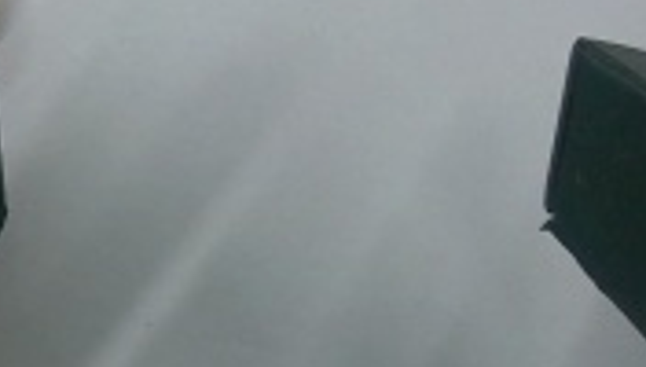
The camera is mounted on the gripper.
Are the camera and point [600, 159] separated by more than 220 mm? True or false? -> false
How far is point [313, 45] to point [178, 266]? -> That's roughly 50 mm.
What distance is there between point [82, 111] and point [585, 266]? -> My estimate is 90 mm.
